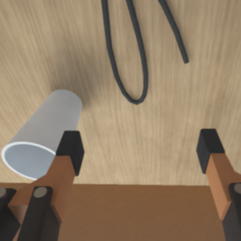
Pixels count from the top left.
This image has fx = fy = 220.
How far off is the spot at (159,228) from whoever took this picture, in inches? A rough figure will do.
93 inches
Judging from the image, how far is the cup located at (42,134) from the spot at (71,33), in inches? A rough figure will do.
5 inches
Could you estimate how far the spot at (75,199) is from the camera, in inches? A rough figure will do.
83 inches
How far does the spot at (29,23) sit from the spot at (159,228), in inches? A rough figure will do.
98 inches
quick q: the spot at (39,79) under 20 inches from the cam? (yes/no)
yes
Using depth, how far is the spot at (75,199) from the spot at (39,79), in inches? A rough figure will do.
78 inches
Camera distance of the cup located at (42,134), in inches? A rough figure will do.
10 inches
